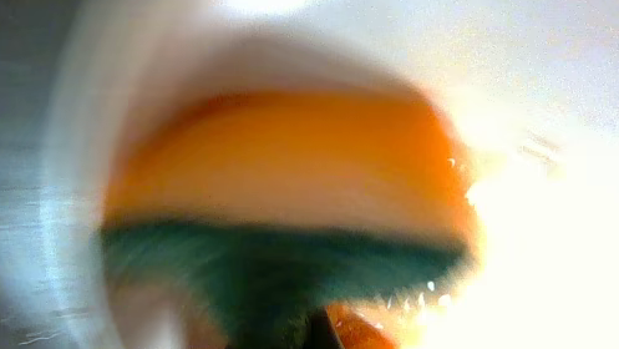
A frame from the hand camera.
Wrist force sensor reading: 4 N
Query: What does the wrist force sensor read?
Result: The wrist force sensor reads 4 N.
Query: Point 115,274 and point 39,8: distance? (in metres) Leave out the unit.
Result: 0.062
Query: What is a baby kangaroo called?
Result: A joey
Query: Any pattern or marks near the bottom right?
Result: Yes, there are small bright white specks over an orange area.
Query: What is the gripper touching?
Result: Can't tell, the view is too blurry
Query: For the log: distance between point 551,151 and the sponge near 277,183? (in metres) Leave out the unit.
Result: 0.056
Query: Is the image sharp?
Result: No, it's very blurry and partly overexposed
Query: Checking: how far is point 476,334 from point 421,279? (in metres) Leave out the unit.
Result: 0.041
